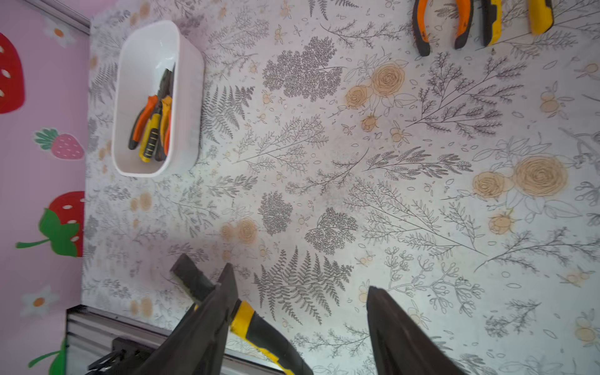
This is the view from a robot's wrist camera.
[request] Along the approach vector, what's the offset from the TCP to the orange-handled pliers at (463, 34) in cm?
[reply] 21.2 cm
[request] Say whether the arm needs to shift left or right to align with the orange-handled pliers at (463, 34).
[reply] right
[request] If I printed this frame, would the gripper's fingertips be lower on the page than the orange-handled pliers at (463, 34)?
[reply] yes
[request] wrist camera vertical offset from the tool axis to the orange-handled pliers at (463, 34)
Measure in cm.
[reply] 12.1 cm up
